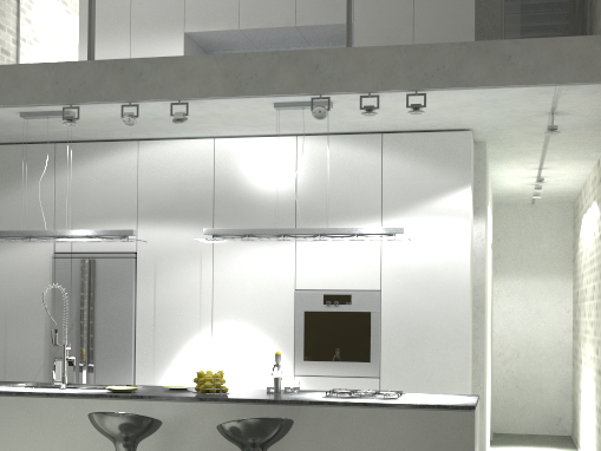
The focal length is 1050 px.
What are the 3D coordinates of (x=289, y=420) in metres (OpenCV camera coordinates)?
(-0.06, 1.13, 6.02)

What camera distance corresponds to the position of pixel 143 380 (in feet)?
28.6

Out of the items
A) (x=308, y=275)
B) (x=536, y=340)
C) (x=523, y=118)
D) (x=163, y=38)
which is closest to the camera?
(x=523, y=118)

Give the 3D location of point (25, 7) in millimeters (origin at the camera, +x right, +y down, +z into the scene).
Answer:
(-3274, -2585, 12511)

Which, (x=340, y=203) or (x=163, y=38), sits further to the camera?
(x=163, y=38)

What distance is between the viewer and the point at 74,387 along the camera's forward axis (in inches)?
302

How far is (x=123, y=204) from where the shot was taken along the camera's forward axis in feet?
29.2

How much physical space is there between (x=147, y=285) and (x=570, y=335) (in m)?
6.84

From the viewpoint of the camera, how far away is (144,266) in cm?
881

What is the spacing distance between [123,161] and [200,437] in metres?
3.10

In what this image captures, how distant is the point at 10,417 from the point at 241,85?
2742mm

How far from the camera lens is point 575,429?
1277cm

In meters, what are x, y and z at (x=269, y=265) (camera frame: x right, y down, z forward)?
(-0.25, 0.33, 8.60)

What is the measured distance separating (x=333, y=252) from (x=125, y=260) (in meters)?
1.77

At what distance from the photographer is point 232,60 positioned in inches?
285

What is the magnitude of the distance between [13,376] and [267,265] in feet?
8.07

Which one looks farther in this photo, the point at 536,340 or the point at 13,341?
the point at 536,340

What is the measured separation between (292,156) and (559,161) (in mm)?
2901

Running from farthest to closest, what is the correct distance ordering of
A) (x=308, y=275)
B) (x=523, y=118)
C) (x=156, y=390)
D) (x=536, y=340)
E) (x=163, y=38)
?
(x=536, y=340)
(x=163, y=38)
(x=308, y=275)
(x=523, y=118)
(x=156, y=390)

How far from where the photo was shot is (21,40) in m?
12.5

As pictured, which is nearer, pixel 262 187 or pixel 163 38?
pixel 262 187

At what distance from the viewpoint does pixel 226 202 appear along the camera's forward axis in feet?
28.6

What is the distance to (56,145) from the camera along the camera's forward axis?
906cm
